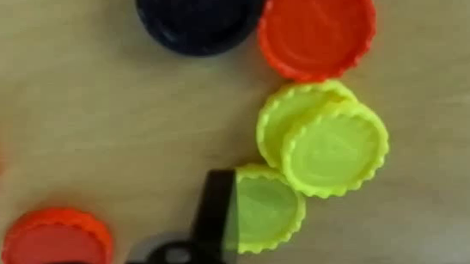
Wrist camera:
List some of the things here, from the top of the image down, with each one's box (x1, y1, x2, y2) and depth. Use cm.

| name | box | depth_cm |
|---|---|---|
| yellow bottle cap | [256, 80, 356, 168] | 18.2 |
| yellow bottle cap | [281, 101, 389, 198] | 18.5 |
| yellow bottle cap | [235, 165, 305, 253] | 20.1 |

